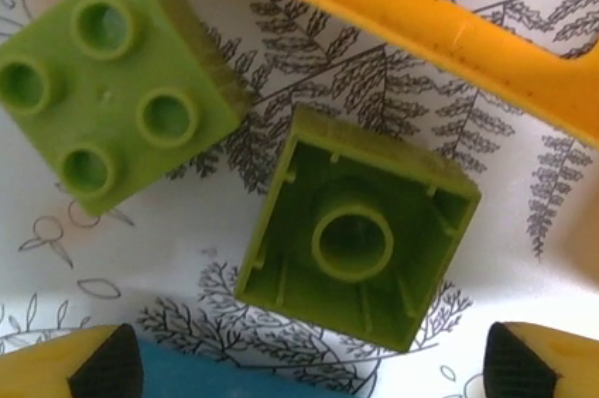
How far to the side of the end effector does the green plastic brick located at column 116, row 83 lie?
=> Left by 3.1 centimetres.
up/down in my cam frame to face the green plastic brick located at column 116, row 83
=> Up.
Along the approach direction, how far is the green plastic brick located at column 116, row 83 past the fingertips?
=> 1.2 centimetres.
